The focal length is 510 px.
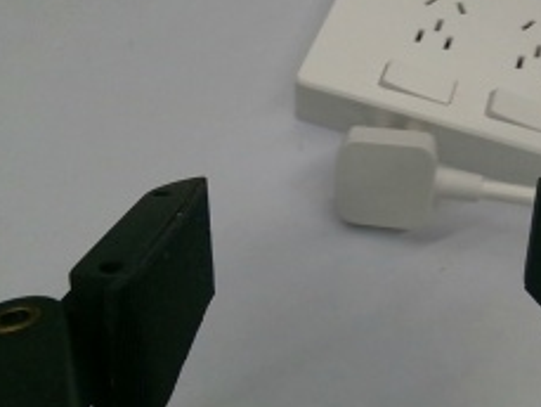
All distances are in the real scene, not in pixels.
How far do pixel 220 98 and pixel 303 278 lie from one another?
97mm

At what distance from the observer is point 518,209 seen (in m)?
0.201

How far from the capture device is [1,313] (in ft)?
0.249

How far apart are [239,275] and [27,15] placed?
186 mm

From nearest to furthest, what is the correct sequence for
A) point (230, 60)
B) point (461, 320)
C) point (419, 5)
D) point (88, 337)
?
point (88, 337)
point (461, 320)
point (419, 5)
point (230, 60)

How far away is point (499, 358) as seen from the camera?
0.576 feet

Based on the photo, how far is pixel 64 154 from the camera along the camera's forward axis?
0.781ft

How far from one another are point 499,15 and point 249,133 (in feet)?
0.409

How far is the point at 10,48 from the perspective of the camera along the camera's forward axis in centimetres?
27.1

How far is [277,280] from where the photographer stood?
0.200 metres

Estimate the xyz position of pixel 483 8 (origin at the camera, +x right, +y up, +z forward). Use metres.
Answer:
(0.096, 0.089, 0.223)

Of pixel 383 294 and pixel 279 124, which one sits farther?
pixel 279 124

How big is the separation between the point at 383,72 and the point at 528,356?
12.4 centimetres

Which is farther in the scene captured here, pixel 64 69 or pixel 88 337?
pixel 64 69

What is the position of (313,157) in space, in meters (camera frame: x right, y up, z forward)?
(0.019, 0.020, 0.224)

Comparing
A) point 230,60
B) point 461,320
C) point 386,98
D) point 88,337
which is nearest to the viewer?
point 88,337

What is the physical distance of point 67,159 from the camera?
9.31 inches

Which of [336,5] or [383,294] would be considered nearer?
[383,294]

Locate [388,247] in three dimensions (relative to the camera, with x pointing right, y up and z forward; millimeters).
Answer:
(47, -17, 201)

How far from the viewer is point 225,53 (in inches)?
10.16

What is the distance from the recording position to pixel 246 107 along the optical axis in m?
0.241

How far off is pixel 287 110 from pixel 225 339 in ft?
0.349

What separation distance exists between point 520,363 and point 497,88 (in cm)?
10.7
